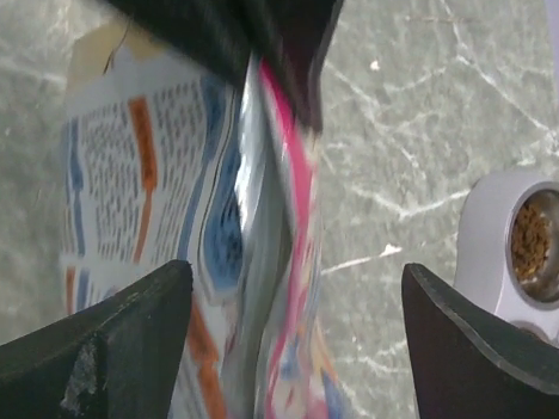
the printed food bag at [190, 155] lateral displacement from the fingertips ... 3.7 centimetres left
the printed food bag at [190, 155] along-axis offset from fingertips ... 4.6 centimetres
